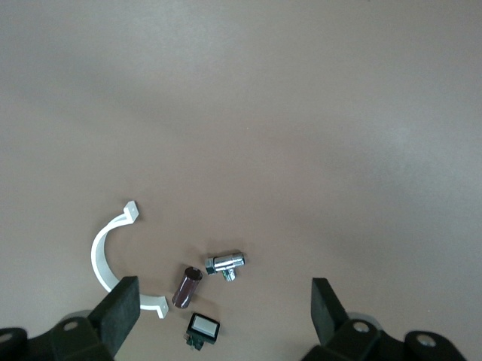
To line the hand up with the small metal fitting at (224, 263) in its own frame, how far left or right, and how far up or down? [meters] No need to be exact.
0.02 left / 0.08 down
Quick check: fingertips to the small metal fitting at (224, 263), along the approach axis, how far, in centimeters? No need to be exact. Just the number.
27
